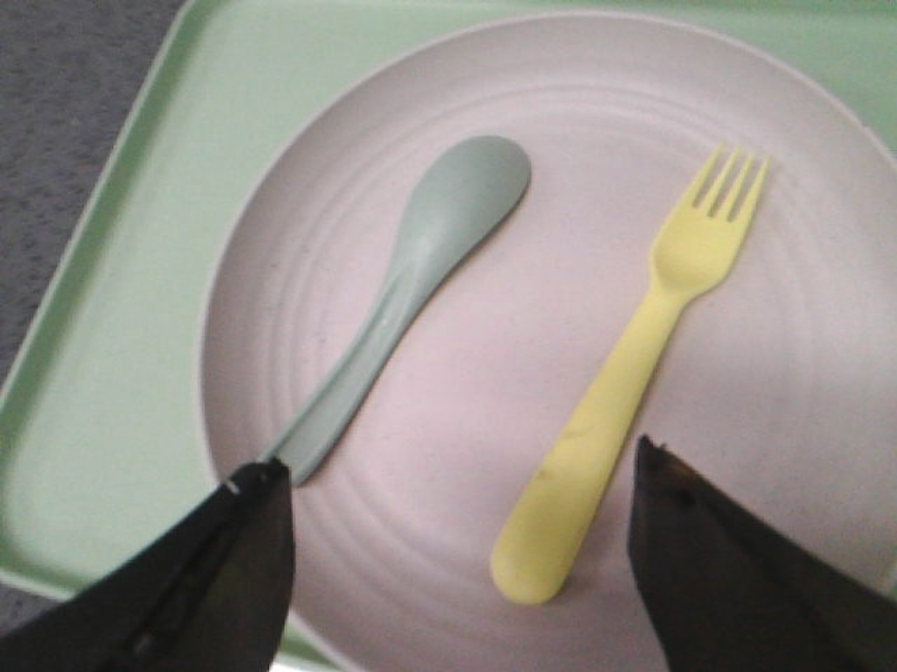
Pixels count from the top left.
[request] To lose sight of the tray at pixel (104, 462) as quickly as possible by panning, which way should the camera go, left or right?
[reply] right
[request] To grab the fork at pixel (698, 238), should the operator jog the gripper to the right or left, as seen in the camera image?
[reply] right
